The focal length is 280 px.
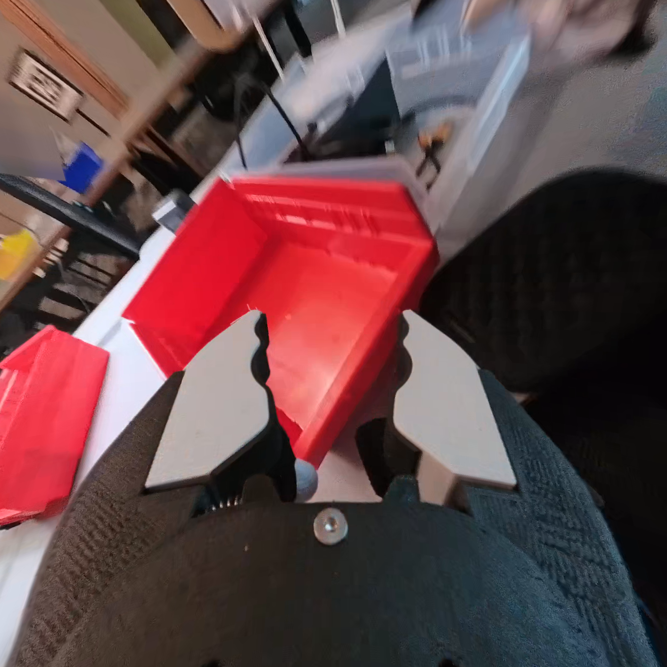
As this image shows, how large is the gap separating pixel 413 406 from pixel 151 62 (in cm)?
665.9

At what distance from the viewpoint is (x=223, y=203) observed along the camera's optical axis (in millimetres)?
363

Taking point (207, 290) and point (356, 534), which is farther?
point (207, 290)

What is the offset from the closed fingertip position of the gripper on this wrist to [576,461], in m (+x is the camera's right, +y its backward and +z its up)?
(0.144, -0.022, -0.085)

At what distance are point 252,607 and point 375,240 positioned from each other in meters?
0.253

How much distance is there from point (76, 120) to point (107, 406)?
2.853 meters

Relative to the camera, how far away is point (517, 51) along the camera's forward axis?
26.4 centimetres

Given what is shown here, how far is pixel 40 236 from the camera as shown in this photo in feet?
4.801

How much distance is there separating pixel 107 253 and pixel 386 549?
8.454 ft

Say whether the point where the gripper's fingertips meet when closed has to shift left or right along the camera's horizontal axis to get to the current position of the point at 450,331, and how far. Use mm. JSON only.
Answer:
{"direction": "right", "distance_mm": 93}

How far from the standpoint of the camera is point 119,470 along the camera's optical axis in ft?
0.203

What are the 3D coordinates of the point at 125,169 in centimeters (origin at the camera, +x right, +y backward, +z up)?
(-123.5, -166.0, 97.4)

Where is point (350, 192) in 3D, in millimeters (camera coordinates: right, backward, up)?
(13, -223, 112)

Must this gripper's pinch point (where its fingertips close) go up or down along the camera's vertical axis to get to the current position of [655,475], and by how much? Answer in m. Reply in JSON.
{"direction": "down", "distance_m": 0.085}

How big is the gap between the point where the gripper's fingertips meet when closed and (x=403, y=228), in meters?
0.120

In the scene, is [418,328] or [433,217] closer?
[418,328]

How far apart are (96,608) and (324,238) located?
0.317m

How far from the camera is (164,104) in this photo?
1.321 m

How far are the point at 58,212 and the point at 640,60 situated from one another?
3.134 feet

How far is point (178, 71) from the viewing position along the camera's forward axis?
1.362m

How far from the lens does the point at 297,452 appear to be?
198mm

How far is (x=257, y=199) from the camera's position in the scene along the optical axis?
33.6cm

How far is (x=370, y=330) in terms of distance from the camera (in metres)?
0.212

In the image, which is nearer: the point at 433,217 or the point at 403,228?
the point at 403,228

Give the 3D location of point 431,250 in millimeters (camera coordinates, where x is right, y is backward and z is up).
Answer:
(77, -220, 65)

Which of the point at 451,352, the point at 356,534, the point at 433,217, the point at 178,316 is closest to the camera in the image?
the point at 356,534

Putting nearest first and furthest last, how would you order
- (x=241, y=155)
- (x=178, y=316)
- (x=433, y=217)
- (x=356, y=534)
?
(x=356, y=534) < (x=433, y=217) < (x=241, y=155) < (x=178, y=316)
